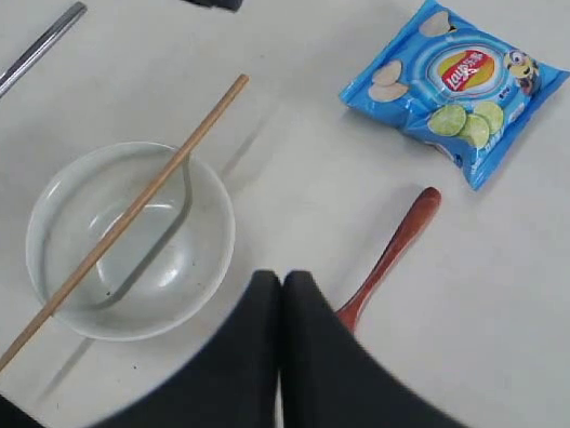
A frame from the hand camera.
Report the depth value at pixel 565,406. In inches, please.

Close to 14.0 inches.

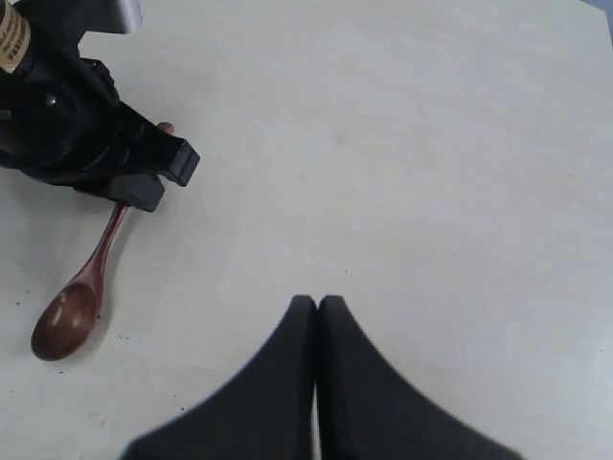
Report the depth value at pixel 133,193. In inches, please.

Close to 12.5 inches.

